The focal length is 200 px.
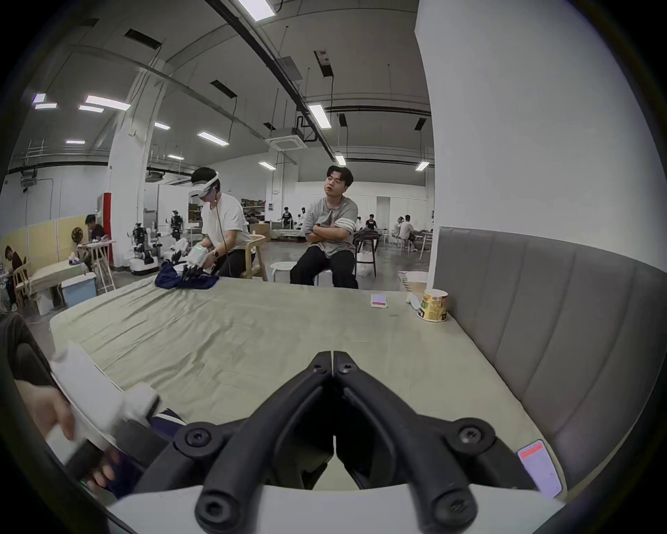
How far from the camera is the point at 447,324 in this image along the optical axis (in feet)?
2.232

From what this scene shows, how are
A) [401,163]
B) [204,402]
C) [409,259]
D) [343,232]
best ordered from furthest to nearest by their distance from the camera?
1. [401,163]
2. [409,259]
3. [343,232]
4. [204,402]

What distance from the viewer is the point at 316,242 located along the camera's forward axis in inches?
61.29

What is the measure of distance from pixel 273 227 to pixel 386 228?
5.130 meters

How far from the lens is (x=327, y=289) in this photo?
1.076 metres

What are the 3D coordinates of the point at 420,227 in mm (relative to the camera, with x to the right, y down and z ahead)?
(3869, -1764, 8147)

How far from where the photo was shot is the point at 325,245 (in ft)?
5.073

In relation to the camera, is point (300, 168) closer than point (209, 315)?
No

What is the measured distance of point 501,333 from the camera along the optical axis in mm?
400

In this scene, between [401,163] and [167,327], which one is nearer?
[167,327]

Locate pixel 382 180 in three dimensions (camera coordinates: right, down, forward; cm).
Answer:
(215.9, -384.6, 804.8)

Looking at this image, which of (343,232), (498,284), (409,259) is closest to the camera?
(498,284)

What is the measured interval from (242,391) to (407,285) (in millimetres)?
2648

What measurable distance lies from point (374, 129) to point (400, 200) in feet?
11.110

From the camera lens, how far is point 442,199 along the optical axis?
116.9cm

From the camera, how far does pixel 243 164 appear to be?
862.5cm

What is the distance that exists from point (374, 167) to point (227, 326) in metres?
9.009

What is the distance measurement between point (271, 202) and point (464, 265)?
30.795 ft

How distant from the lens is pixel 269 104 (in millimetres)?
5225

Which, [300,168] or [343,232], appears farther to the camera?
[300,168]

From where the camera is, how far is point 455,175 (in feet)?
3.016

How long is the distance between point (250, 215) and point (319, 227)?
29.043 ft

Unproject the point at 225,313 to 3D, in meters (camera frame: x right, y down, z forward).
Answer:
(-0.426, 0.181, 0.697)
